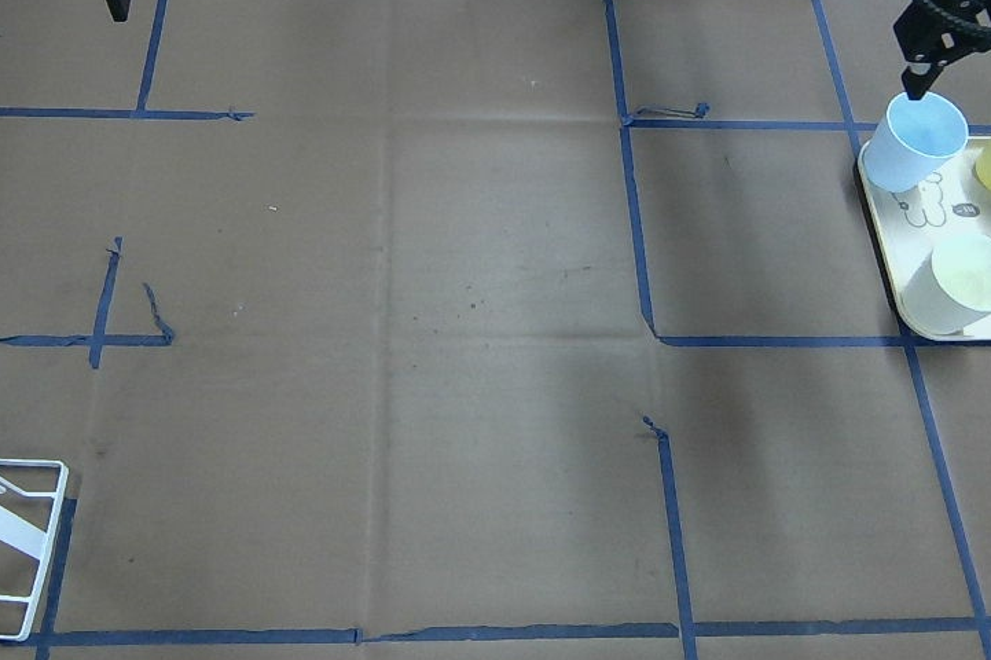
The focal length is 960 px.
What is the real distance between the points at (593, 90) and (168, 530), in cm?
58.2
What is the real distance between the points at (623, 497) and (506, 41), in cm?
48.7
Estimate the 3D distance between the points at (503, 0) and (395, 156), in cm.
23.5
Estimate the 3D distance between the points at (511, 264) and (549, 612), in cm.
30.2
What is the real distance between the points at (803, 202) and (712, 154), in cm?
10.0
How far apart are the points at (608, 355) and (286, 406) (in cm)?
28.7
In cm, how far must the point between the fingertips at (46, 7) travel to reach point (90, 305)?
36.0
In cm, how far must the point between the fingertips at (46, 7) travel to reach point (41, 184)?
38.0
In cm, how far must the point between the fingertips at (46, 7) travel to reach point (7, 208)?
38.6
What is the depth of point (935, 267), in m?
0.849
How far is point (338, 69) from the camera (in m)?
0.999
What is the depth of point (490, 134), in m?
0.967
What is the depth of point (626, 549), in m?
0.774
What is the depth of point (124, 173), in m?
0.929
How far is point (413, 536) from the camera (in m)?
0.772
